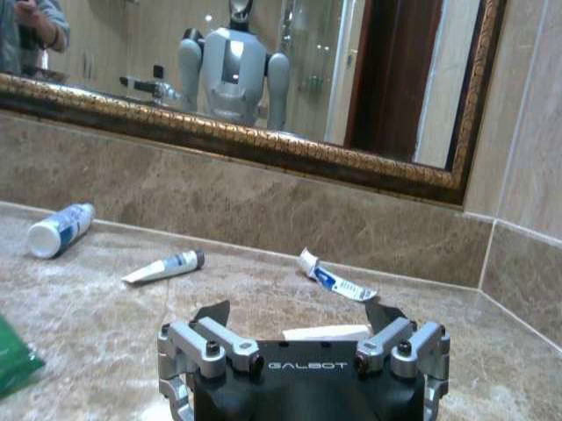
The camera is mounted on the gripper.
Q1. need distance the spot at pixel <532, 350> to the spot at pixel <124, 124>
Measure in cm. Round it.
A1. 72 cm

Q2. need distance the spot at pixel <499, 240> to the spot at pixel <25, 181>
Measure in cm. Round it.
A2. 92 cm

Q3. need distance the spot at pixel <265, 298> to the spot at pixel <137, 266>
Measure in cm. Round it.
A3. 19 cm

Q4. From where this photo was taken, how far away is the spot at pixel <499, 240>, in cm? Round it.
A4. 57 cm

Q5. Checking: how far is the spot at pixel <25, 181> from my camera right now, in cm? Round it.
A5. 53 cm

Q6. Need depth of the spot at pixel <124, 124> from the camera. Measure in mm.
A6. 521 mm

